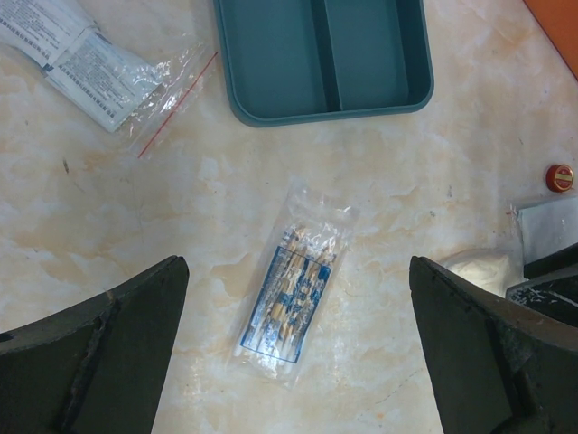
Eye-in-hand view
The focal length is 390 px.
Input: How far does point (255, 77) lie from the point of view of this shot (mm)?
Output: Approximately 281 mm.
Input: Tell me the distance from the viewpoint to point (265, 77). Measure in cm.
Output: 28.3 cm from the camera.
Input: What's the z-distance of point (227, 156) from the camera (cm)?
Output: Roughly 27.7 cm.
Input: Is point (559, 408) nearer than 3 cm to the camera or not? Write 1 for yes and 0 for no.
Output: 0
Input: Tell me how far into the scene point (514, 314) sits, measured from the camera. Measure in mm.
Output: Approximately 89 mm.
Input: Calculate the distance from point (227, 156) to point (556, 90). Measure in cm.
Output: It's about 31.8 cm.
